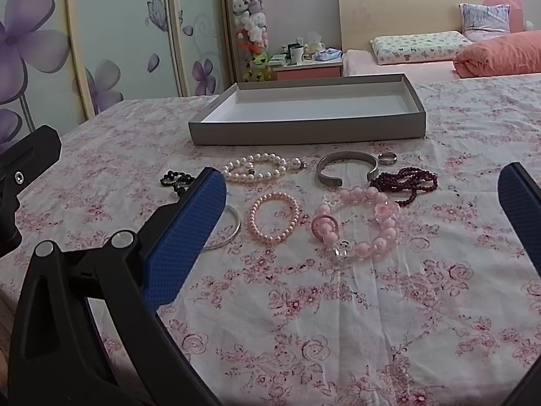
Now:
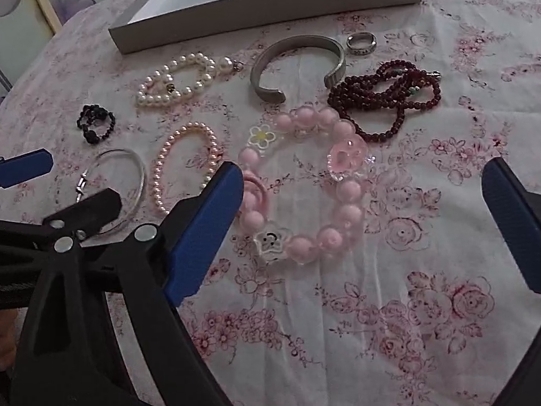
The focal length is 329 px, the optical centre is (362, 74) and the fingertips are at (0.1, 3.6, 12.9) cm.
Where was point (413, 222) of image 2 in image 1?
[424, 239]
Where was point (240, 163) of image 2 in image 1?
[318, 212]
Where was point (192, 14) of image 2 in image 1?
[259, 127]
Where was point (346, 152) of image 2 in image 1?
[385, 207]
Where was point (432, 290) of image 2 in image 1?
[437, 267]
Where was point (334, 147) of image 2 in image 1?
[377, 205]
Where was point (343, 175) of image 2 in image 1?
[385, 216]
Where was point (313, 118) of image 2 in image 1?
[363, 193]
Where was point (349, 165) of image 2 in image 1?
[387, 212]
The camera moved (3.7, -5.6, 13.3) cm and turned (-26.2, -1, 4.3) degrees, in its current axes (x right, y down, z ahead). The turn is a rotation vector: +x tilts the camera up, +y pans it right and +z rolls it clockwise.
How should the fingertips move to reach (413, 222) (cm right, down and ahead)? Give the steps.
Match in image 1: (424, 239)
Lens distortion: too large to triangulate
Estimated depth ≈ 13.6 cm
Right of the camera ≈ 2.3 cm
Down from the camera ≈ 6.6 cm
Offset = (right, down, depth) - fingertips = (2.3, 6.6, 13.6) - (0.1, 3.6, 12.9) = (2.2, 3.0, 0.7) cm
Would closing now pinch that exact spot? no
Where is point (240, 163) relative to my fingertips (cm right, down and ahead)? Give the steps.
Match in image 1: (318, 212)
Lens distortion: too large to triangulate
Estimated depth ≈ 16.6 cm
Right of the camera ≈ -6.7 cm
Down from the camera ≈ 4.8 cm
Offset = (right, down, depth) - fingertips = (-6.7, 4.8, 16.6) - (0.1, 3.6, 12.9) = (-6.8, 1.2, 3.7) cm
Would closing now pinch that exact spot? no
